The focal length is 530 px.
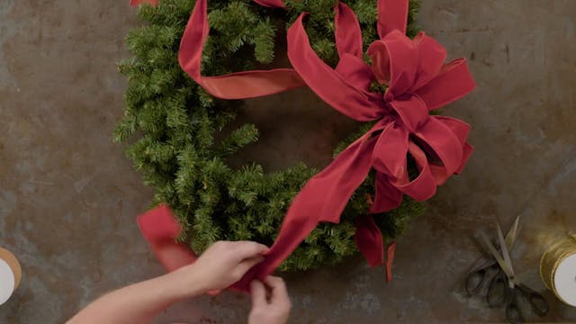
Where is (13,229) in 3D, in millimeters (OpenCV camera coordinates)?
(-763, 189, 1489)

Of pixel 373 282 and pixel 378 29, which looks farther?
pixel 373 282

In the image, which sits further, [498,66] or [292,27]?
[498,66]

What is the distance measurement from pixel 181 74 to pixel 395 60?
0.49 meters

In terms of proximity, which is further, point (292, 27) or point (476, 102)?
point (476, 102)

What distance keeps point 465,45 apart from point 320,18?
458mm

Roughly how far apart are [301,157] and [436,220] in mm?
406

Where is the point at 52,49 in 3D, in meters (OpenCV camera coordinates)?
(-0.64, -0.31, 1.45)

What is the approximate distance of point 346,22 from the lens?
1.18 metres

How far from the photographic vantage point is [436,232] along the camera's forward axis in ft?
4.78

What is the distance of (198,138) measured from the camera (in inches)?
48.6

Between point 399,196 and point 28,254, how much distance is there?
1.04 metres

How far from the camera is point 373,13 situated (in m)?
1.20

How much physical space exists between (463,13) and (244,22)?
608 millimetres

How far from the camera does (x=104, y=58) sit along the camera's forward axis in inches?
57.1

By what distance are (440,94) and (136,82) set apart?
0.69 meters

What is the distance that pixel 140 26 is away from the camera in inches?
56.4

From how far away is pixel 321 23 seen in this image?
1208 mm

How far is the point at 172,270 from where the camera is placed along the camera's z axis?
4.25 ft

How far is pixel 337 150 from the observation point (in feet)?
4.10

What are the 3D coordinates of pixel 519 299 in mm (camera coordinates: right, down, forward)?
(629, 373, 1452)
